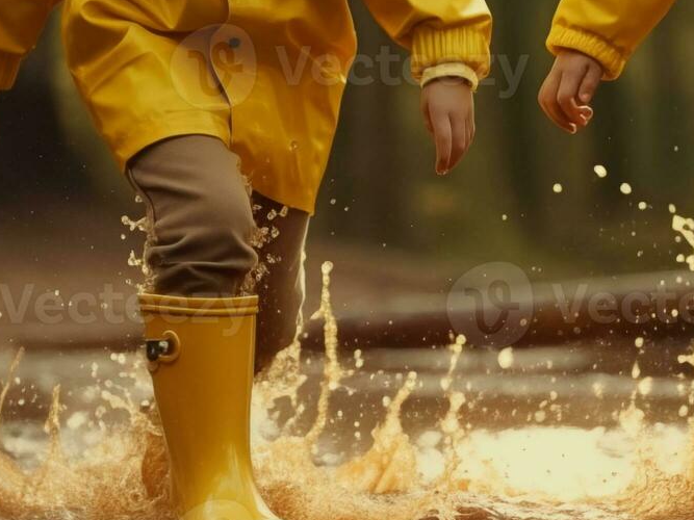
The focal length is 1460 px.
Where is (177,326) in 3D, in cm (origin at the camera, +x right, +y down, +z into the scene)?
(-26, 10, 222)

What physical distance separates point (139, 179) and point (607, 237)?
11764 mm

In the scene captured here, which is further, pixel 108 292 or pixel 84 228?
pixel 84 228

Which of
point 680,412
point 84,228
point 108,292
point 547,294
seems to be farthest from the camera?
point 84,228

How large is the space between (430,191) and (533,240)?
3.87 ft

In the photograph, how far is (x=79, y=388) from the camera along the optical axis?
536 centimetres

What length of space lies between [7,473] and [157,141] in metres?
0.83

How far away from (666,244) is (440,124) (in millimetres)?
12016

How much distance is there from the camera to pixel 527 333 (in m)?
5.46

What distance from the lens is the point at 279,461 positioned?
8.94 feet

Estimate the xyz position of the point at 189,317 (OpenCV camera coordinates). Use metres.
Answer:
(-0.24, 0.09, 2.22)

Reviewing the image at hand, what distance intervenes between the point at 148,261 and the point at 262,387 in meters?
0.60

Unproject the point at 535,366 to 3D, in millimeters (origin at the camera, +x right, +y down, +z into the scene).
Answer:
(829, 469, 6385)

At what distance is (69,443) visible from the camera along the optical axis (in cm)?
395

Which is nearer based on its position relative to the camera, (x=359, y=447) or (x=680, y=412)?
(x=359, y=447)

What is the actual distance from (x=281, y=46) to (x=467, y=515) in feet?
2.78

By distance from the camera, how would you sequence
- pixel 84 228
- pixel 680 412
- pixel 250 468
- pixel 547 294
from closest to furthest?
pixel 250 468, pixel 680 412, pixel 547 294, pixel 84 228

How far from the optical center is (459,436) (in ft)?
11.3

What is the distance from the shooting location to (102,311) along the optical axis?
8.80m

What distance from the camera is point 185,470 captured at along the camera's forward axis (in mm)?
2222

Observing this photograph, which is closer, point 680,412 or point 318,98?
point 318,98

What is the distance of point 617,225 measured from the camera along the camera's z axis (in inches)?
551

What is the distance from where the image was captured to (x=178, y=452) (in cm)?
223
